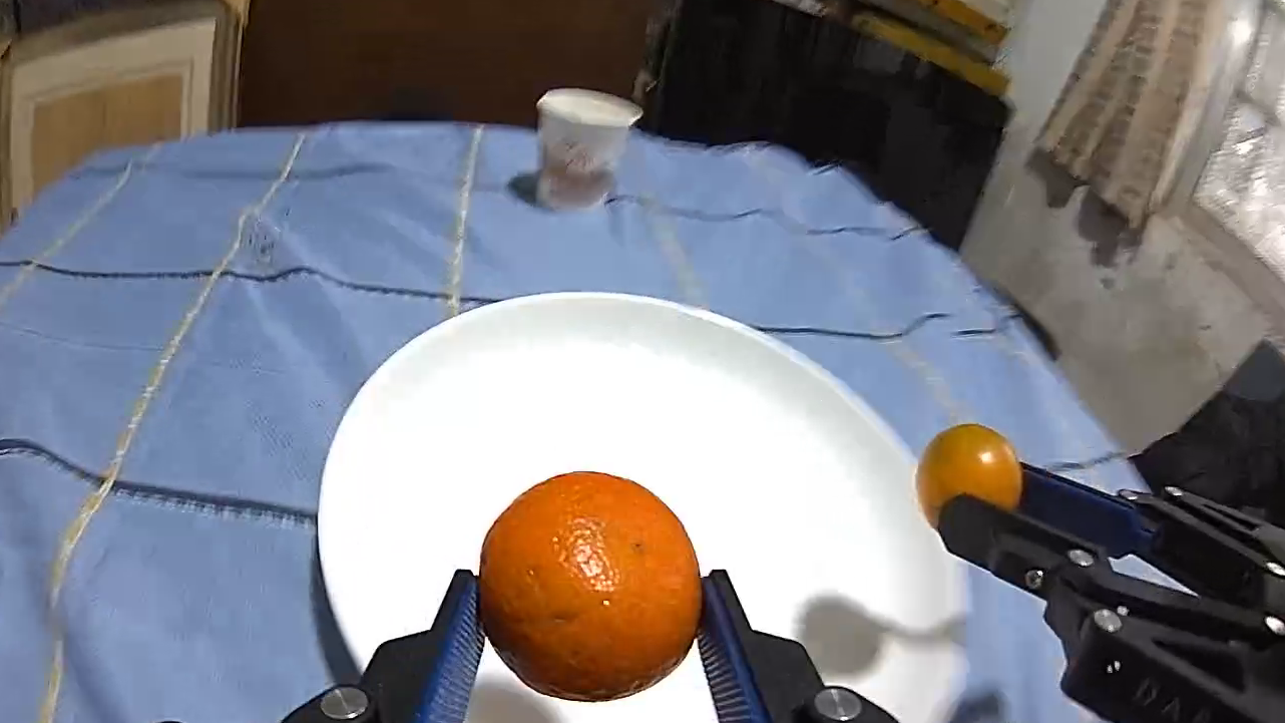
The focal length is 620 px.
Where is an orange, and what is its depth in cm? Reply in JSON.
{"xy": [588, 569], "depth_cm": 10.1}
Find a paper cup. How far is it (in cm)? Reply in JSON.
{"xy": [583, 129], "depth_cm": 39.5}
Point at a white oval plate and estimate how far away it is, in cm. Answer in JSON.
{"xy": [789, 482], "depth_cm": 28.2}
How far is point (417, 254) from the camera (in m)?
0.373
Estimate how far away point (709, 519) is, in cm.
25.8
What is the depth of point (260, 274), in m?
0.326
